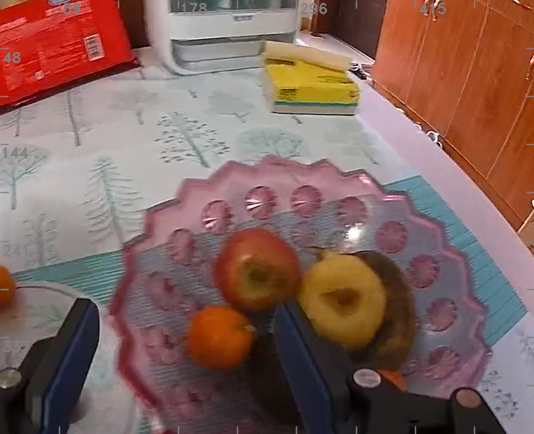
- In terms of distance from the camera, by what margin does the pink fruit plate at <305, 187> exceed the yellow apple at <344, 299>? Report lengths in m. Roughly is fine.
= 0.08
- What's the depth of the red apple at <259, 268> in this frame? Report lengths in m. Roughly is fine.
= 0.26
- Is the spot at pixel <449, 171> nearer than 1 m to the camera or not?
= yep
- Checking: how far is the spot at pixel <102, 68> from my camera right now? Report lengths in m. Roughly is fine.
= 0.53
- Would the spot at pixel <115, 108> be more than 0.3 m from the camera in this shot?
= yep
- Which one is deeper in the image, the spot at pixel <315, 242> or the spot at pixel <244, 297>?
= spot at pixel <315, 242>
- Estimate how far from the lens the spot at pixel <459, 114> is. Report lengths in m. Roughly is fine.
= 1.74
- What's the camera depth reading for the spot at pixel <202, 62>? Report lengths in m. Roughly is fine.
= 0.58
